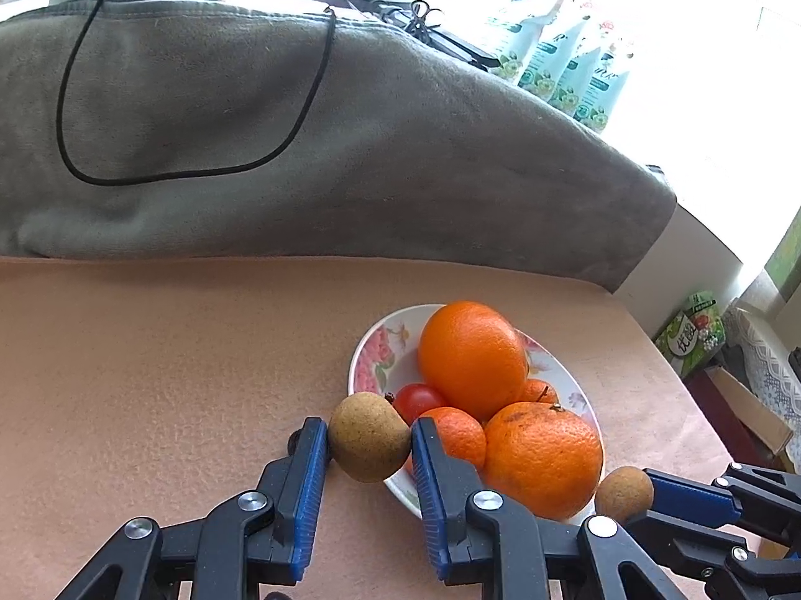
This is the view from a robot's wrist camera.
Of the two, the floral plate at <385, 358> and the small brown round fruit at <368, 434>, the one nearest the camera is the small brown round fruit.
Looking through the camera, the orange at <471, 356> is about 20.7 centimeters away.
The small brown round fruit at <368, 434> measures 2.5 centimeters across.
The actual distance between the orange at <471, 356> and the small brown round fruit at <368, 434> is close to 11.2 centimeters.
